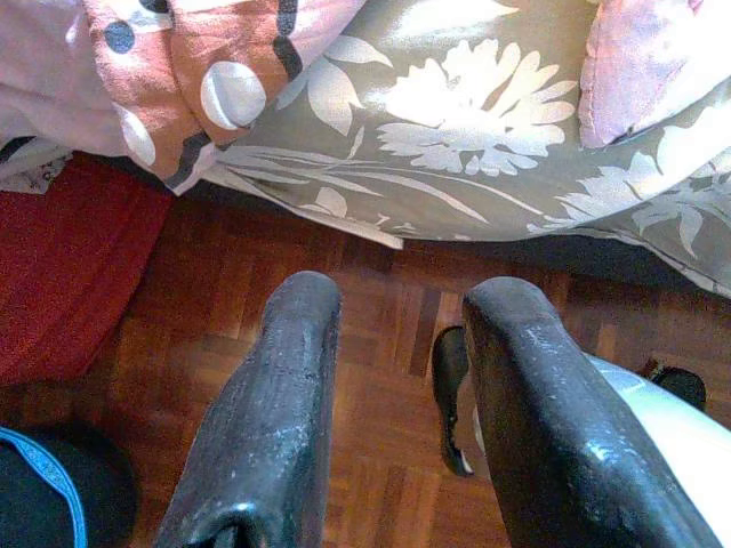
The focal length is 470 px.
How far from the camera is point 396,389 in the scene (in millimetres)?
634

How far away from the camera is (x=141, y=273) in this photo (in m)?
0.65

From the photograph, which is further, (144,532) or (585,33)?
(144,532)

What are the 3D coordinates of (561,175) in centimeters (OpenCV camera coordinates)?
(10.8, -5.4, 25.2)

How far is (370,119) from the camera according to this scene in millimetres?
241

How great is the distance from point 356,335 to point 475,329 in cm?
55.2

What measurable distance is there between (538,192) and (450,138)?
0.07 meters

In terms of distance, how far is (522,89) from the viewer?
217 mm

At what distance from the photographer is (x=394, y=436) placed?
63.3 centimetres

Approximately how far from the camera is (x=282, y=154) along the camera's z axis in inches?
11.84

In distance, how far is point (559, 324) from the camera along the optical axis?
7.7 cm

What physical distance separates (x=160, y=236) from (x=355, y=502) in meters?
0.47

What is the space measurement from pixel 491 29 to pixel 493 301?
17.2 centimetres

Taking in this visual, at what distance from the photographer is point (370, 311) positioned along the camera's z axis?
63.8 cm

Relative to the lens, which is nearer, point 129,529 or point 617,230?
point 617,230

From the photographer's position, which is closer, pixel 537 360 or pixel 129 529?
pixel 537 360

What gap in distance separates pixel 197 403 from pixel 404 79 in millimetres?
580

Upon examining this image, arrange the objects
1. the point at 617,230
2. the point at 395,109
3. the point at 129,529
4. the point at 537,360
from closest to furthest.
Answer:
the point at 537,360, the point at 395,109, the point at 617,230, the point at 129,529

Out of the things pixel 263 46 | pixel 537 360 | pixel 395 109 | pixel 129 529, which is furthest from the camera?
pixel 129 529

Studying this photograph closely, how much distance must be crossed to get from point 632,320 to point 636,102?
1.673 feet

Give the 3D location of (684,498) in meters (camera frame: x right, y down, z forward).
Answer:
(0.037, 0.026, 0.052)

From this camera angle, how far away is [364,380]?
63.8cm

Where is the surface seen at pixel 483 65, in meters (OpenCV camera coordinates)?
(0.056, -0.099, 0.216)
